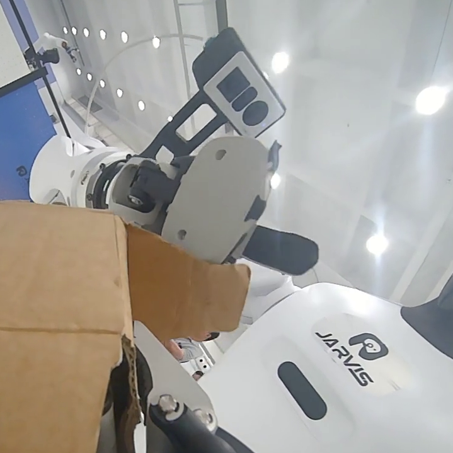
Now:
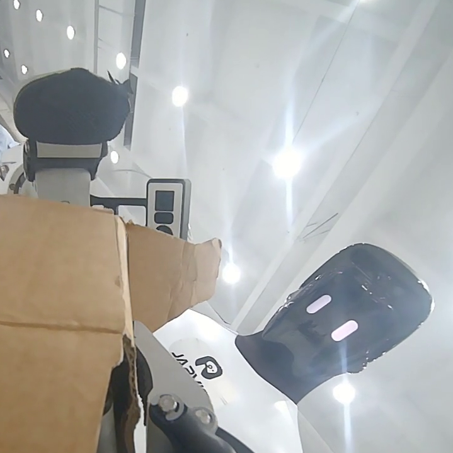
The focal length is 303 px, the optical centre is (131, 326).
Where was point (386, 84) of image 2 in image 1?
out of view
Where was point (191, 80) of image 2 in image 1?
[290, 41]
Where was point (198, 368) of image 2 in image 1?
[353, 348]
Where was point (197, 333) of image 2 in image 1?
[347, 308]
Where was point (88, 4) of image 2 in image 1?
[168, 7]
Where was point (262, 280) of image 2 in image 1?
[421, 245]
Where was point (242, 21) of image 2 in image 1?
out of view
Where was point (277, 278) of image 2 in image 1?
[442, 240]
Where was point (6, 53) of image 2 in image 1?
[102, 83]
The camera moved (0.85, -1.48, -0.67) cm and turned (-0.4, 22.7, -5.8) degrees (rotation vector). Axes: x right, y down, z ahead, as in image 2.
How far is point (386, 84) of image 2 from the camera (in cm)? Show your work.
Same point in image 1: out of view, so can't triangulate
Depth ≈ 290.5 cm
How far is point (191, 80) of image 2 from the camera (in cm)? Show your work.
Same point in image 1: (290, 41)
Lens distortion: too large to triangulate
Depth ≈ 415.8 cm
